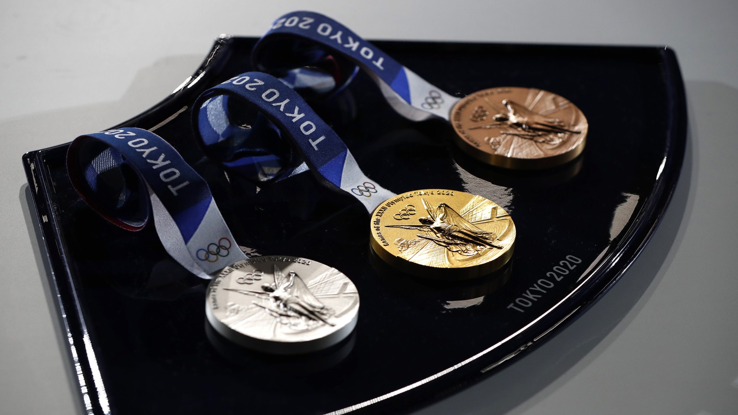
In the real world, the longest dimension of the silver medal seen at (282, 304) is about 0.083 m.
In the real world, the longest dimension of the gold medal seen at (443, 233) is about 0.085 m.
